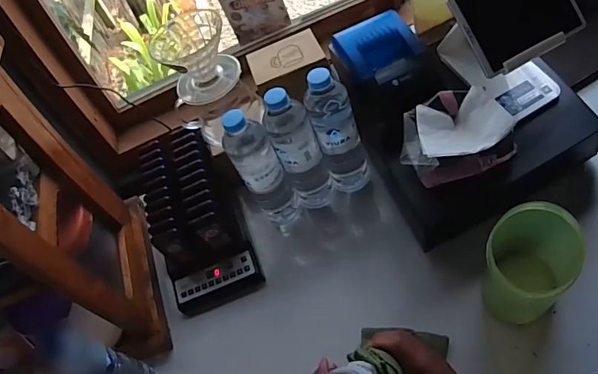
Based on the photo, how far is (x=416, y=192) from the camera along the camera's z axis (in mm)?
631

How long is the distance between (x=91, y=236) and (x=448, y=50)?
660 mm

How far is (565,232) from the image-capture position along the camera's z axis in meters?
0.491

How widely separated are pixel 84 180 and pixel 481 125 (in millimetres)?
611

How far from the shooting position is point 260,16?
946mm

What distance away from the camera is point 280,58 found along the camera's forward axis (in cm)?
69.1

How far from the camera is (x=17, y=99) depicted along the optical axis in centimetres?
55.5

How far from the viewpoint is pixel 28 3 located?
651 millimetres

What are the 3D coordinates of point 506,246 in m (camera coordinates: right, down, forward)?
(0.287, 0.091, 0.585)

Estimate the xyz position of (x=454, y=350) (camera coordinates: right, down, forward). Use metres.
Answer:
(0.207, 0.227, 0.566)

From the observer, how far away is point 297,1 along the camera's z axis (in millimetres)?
3031

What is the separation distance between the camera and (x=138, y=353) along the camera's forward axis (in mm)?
670

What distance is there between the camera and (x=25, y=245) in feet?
1.527

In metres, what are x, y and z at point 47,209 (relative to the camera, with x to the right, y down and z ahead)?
(-0.347, 0.042, 0.565)
